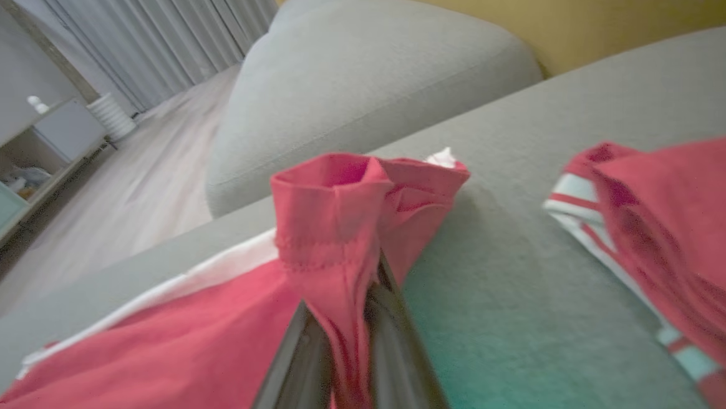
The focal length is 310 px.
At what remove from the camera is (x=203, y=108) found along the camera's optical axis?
231.3 centimetres

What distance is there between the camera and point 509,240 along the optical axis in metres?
0.15

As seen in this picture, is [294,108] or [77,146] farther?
[77,146]

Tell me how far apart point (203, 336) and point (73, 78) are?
3573 mm

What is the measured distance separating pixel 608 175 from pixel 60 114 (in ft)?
9.92

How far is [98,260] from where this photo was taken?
116.5 cm

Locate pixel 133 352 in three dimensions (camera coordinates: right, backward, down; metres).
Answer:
(-0.116, -0.143, 0.074)

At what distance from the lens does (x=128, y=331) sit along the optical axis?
15.2cm

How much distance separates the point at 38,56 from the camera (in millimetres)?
2325

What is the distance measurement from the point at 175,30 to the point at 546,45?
3559 millimetres

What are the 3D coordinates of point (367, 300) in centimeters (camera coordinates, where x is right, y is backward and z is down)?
(0.1, -7.3, 2.3)

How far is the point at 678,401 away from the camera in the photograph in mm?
91

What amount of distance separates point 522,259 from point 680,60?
0.773 ft

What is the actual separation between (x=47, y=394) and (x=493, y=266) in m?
0.22

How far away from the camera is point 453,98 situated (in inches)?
17.02

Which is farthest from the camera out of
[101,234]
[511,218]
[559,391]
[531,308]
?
[101,234]

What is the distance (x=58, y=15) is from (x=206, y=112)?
2061mm

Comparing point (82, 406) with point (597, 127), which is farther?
point (597, 127)

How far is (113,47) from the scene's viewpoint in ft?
9.55

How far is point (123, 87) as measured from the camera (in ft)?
10.27

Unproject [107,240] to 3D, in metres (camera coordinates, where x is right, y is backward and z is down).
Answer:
(-1.118, -1.265, 0.157)

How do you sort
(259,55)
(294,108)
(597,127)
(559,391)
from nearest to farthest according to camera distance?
(559,391)
(597,127)
(294,108)
(259,55)
